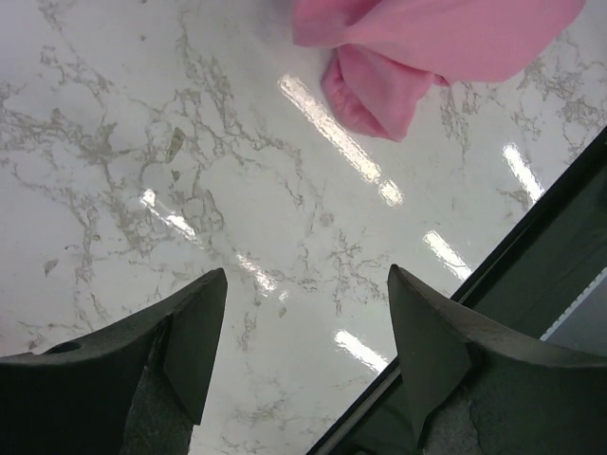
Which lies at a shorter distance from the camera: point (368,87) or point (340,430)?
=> point (368,87)
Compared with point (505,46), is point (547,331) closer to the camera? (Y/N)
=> N.
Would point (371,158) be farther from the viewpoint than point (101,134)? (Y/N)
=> Y.
